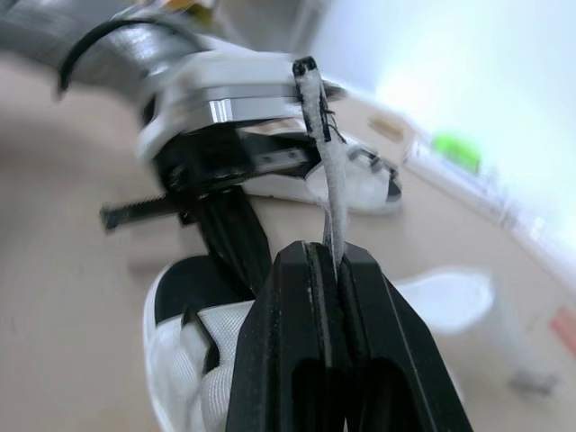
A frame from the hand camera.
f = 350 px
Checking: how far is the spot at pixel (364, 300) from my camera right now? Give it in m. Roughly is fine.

0.07

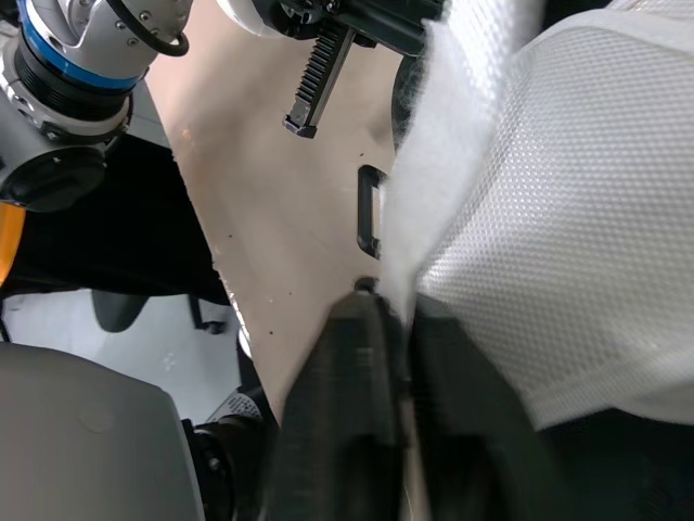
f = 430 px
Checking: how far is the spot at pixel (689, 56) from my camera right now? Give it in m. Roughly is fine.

0.08

